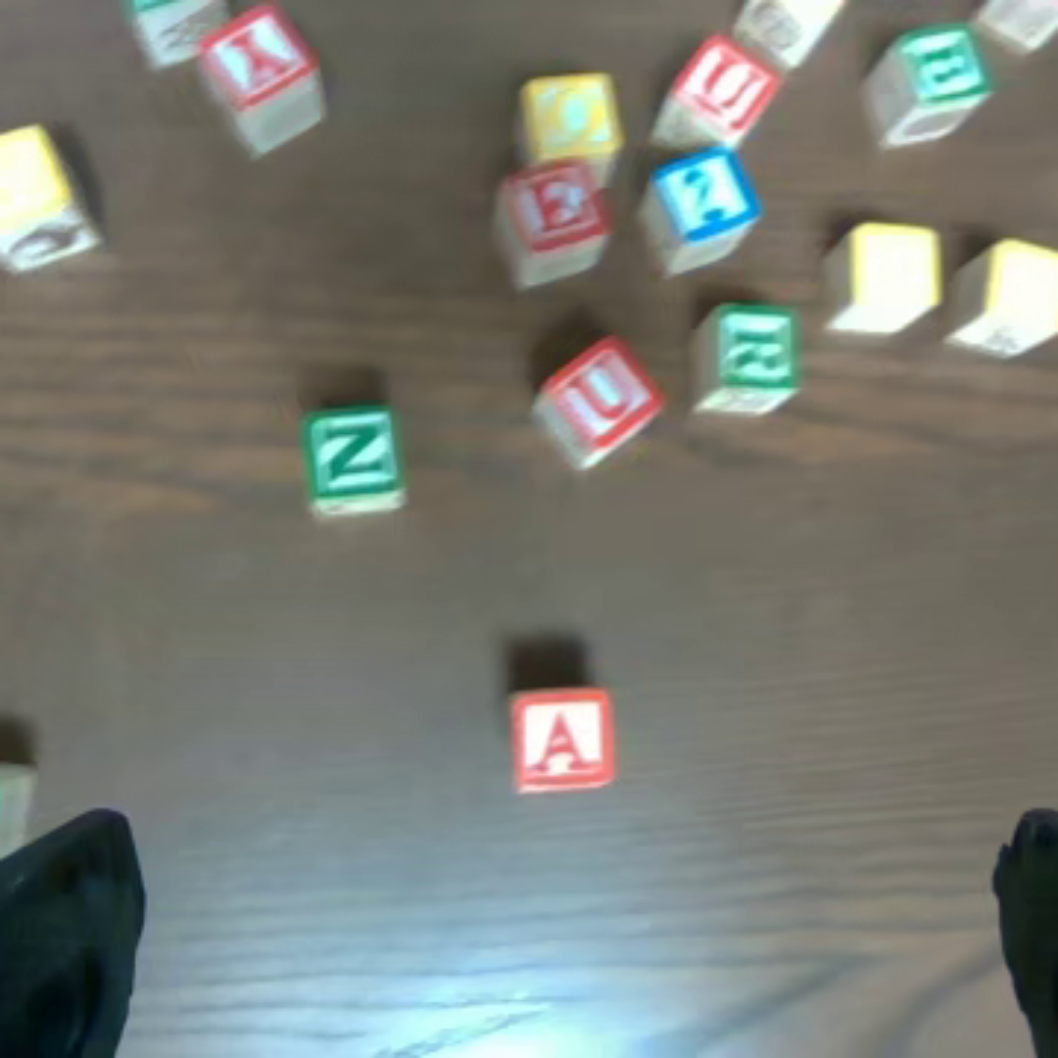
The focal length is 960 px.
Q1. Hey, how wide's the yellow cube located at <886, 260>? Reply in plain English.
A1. I'd estimate 3.9 cm.

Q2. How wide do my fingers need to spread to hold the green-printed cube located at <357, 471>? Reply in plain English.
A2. My estimate is 2.8 cm.

